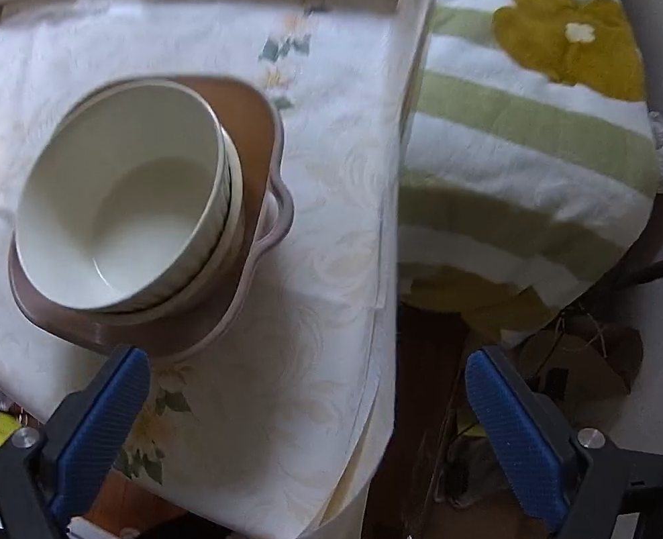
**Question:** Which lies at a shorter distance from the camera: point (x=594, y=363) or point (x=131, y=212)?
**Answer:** point (x=131, y=212)

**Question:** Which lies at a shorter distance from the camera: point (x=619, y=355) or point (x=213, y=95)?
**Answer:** point (x=213, y=95)

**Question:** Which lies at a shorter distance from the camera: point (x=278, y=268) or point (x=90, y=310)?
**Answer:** point (x=90, y=310)

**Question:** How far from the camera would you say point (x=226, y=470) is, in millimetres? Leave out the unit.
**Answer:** 178

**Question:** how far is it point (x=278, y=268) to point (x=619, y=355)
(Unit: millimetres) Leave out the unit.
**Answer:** 572

